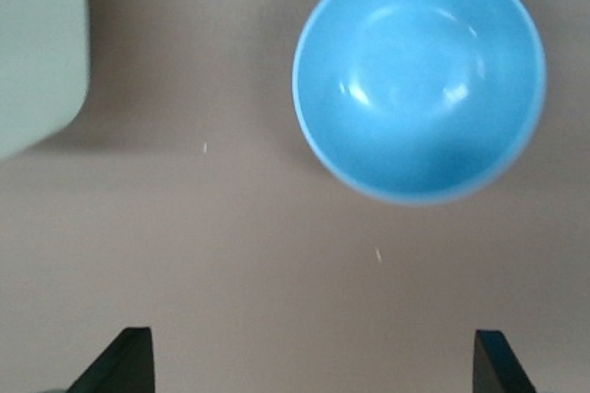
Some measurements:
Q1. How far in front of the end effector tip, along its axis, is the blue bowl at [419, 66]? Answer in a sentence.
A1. Depth-wise, along the approach, the blue bowl at [419, 66] lies in front of the fingers by 7 inches.

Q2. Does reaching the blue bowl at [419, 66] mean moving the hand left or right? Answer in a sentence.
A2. To grasp the blue bowl at [419, 66], the jaws have to slide right.

